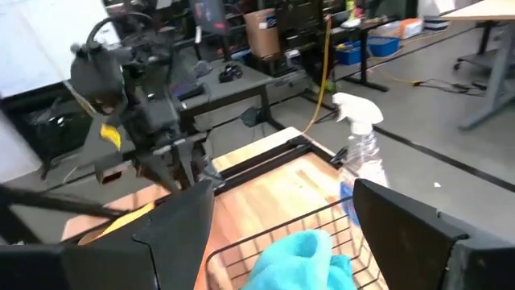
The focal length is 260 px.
Does the turquoise towel at (298, 265) lie on the left-hand or right-hand side of the gripper?
[a] left
[b] right
-> b
gripper pushed 80 millimetres where it points... still short of the turquoise towel at (298, 265)?
[a] Yes
[b] No
-> a
how far is the turquoise towel at (298, 265) off the gripper line vertically in the hand cam
[a] 231 millimetres up
[b] 231 millimetres down
-> b
